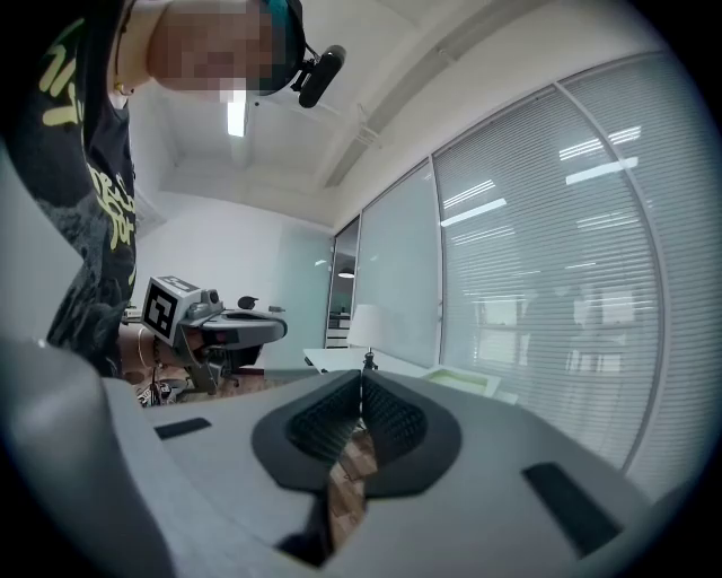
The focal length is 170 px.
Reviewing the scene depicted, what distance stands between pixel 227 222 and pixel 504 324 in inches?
107.35

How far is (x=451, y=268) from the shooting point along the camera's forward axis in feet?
2.608

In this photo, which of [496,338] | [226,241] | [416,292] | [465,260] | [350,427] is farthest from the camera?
[226,241]

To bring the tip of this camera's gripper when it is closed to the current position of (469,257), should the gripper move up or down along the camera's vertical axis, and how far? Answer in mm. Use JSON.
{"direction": "up", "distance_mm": 183}

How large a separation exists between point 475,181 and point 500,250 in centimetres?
38.5

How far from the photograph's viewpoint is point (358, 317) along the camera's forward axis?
606 mm

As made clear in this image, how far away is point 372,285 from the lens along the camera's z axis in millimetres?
1369

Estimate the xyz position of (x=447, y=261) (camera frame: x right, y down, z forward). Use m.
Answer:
(0.445, -0.126, 0.819)

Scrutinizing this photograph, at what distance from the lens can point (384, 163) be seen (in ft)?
4.791

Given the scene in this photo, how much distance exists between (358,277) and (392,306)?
0.552m

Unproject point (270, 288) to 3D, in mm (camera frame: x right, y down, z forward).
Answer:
(-1102, 33, 1915)

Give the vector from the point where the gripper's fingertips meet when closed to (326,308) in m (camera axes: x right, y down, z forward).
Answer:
(-0.452, 0.253, 2.110)

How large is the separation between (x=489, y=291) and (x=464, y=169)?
65.8 cm

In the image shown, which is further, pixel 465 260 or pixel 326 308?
pixel 326 308

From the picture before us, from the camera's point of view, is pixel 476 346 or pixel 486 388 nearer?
pixel 486 388

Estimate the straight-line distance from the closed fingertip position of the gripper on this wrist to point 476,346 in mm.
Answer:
768

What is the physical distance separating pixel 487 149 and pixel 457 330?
0.919 meters

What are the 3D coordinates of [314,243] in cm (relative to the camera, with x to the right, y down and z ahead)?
(-64.5, -58.3, 224.8)

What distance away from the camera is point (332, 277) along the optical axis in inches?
89.37

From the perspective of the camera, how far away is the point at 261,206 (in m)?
1.967

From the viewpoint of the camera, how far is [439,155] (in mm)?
870

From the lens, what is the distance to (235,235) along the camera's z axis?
178.4 cm

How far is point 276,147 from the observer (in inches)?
70.94

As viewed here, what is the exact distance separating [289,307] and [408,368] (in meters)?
1.620

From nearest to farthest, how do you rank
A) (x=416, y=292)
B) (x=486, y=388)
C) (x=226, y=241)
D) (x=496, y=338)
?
1. (x=486, y=388)
2. (x=496, y=338)
3. (x=416, y=292)
4. (x=226, y=241)

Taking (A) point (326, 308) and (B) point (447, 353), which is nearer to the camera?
(B) point (447, 353)

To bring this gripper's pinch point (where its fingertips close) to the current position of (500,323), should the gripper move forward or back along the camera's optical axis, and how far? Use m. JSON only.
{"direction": "forward", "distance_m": 0.459}
